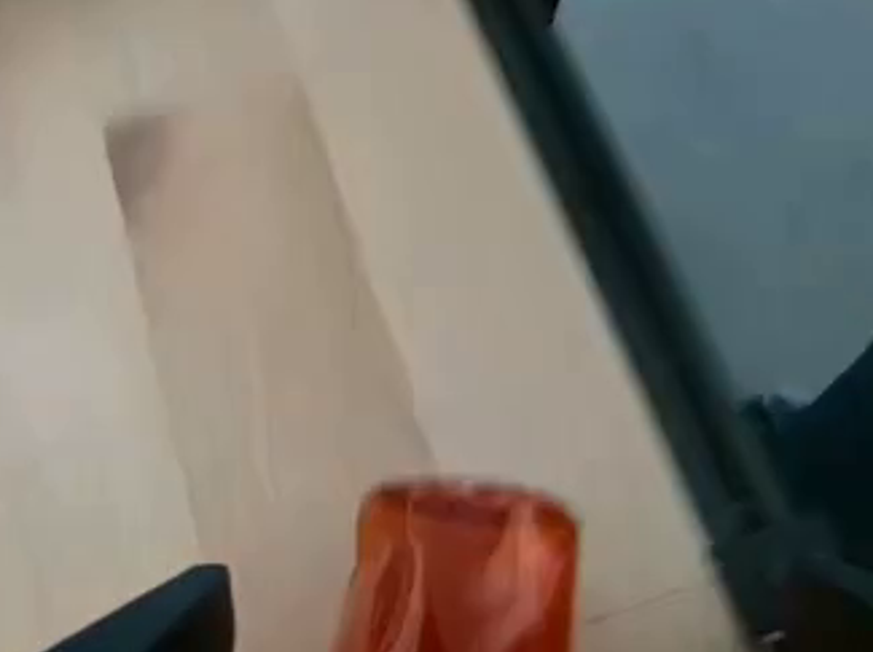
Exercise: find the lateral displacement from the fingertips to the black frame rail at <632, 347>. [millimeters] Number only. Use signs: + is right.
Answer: 31
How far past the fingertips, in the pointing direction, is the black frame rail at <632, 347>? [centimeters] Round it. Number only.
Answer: 7
